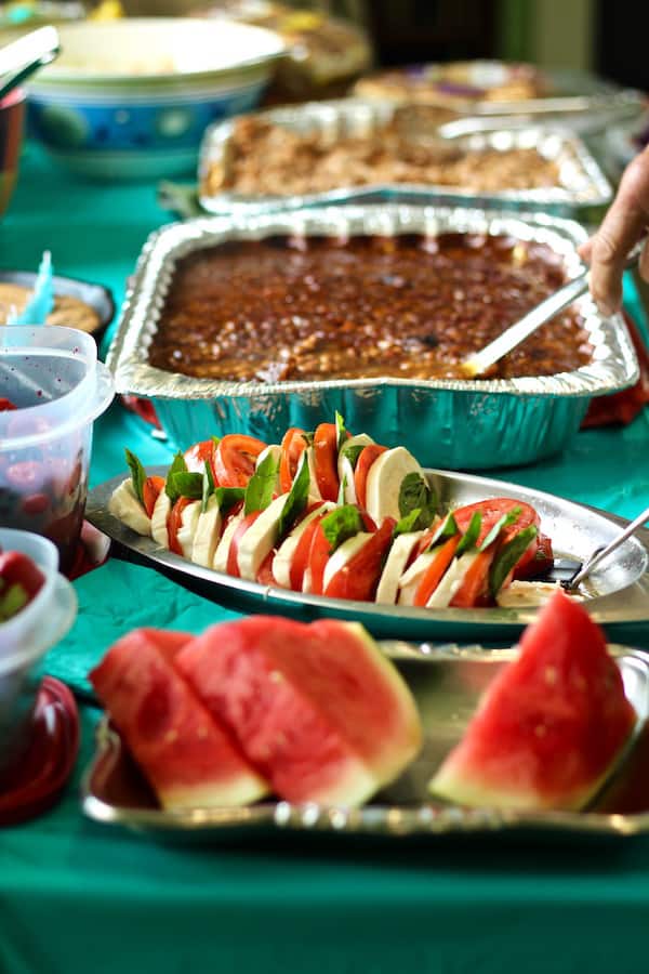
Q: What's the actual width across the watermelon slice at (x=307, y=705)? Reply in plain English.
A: About 10.9 cm across.
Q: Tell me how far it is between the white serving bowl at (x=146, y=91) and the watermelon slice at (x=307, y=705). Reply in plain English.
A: About 99.9 cm.
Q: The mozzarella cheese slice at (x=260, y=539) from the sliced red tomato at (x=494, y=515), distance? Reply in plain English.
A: Around 13.6 cm.
